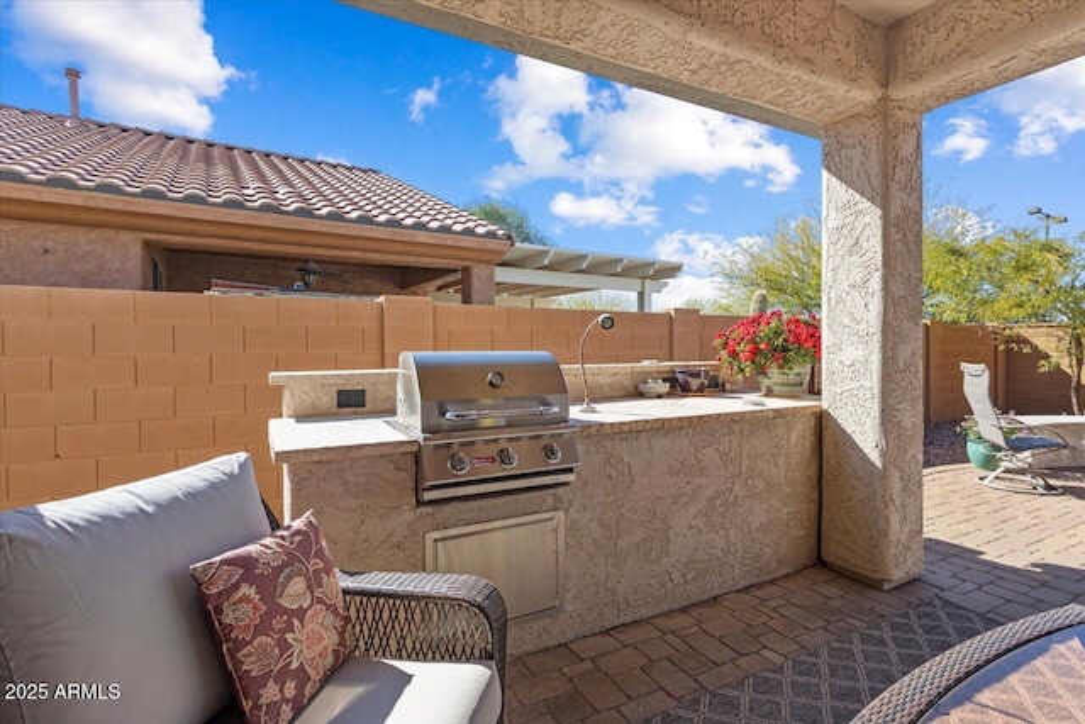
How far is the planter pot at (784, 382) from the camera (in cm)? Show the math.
Edge pixels: (757, 380), (810, 378)
Real size ≈ 38.1 cm
Apparent size = √((810 − 757)² + (380 − 378)²) = 53 px
Focal length ≈ 510 px
Depth = focal length × real size / apparent size = 510 × 38.1 / 53 = 366.6 cm
